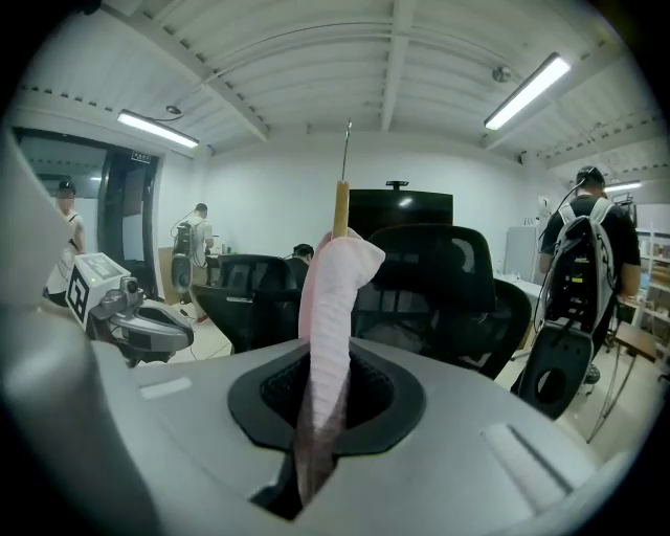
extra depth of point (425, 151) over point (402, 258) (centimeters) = 141
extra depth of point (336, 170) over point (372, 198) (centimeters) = 41
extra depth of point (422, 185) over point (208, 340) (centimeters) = 40
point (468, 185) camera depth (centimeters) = 173
